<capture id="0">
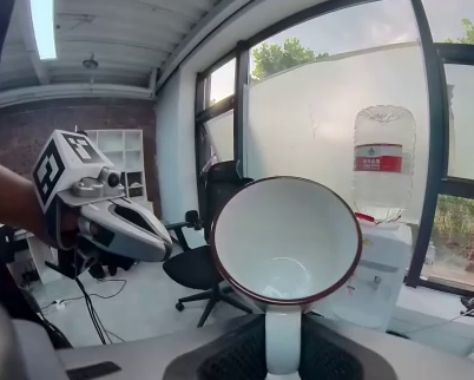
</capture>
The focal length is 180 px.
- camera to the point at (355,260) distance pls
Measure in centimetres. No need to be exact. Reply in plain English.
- The point at (355,260) appears at a camera distance of 8 centimeters.
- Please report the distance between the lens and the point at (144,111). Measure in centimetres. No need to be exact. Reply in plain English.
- By my estimate, the point at (144,111) is 317 centimeters from the camera.
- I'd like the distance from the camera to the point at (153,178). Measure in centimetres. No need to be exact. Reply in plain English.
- The scene depth at the point at (153,178) is 333 centimeters.
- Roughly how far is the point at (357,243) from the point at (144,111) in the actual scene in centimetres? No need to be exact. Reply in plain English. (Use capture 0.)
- The straight-line distance between the point at (357,243) and the point at (144,111) is 383 centimeters.
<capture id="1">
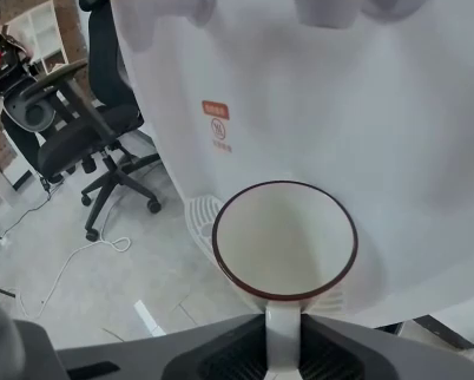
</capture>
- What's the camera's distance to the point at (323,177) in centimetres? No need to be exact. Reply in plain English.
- The photo places the point at (323,177) at a depth of 8 centimeters.
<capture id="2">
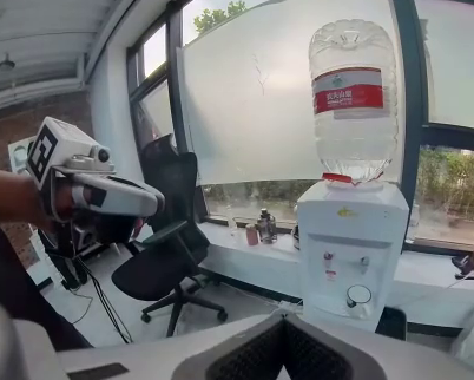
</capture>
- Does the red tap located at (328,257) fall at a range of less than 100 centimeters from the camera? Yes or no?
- Yes
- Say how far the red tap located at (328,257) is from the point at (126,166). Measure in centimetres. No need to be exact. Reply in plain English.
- A straight line from the red tap located at (328,257) to the point at (126,166) would be 247 centimeters long.
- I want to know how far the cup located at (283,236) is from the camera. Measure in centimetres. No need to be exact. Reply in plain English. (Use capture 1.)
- The z-distance from the camera to the cup located at (283,236) is 10 centimeters.
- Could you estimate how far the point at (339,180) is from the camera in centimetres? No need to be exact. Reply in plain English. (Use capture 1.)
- The distance between the camera and the point at (339,180) comes out to 8 centimeters.
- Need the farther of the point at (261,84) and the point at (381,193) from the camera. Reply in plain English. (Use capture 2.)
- When the point at (261,84) and the point at (381,193) are compared by camera distance, the farther is the point at (261,84).
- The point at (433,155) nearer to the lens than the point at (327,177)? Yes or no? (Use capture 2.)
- No
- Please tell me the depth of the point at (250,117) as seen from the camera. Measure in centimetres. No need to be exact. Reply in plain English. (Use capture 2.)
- By my estimate, the point at (250,117) is 128 centimeters from the camera.
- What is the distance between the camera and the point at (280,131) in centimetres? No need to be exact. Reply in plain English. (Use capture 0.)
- The camera sees the point at (280,131) at a depth of 163 centimeters.
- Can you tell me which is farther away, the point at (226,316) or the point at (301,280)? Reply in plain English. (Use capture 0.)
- Comparing the point at (301,280) and the point at (226,316), the more distant object is the point at (226,316).
